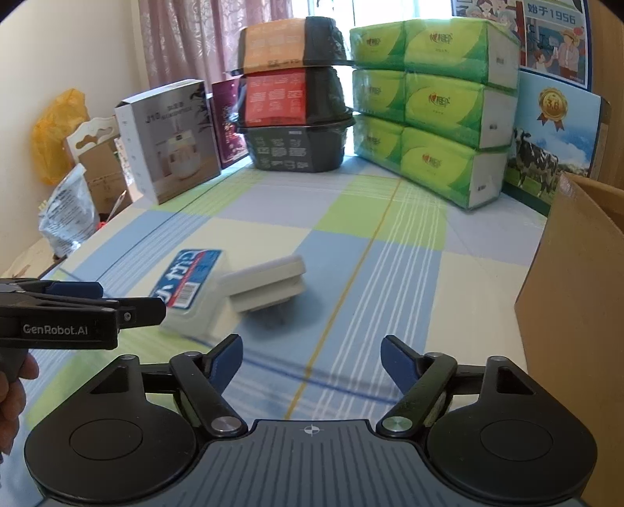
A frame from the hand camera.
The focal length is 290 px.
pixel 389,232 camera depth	31.3 centimeters.
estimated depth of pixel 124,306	14.7 centimeters.
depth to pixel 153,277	28.8 centimeters.
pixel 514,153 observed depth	32.7 centimeters.
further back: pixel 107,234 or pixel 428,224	Pixel 107,234.
